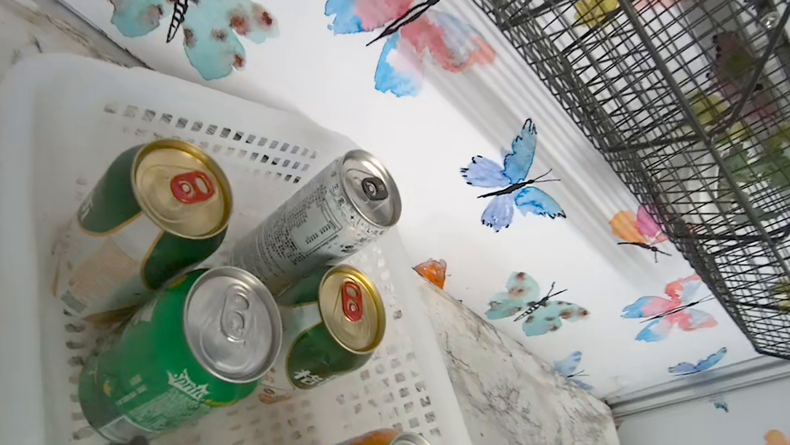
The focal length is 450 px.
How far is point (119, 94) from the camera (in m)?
0.254
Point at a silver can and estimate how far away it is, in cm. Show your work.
Pixel: (345, 209)
Edge pixels: (292, 196), (342, 257)
Apparent span = sqrt((342 - 292)**2 + (257 - 196)**2) = 79 px
Physical span ~ 5.1 cm
Depth = focal length * physical span / apparent span = 450 * 5.1 / 79 = 29.1 cm
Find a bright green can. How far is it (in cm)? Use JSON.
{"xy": [185, 362], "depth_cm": 19.9}
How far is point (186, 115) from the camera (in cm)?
28.7
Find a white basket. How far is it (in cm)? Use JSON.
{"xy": [78, 109], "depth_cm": 24.2}
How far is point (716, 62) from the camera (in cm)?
38.1
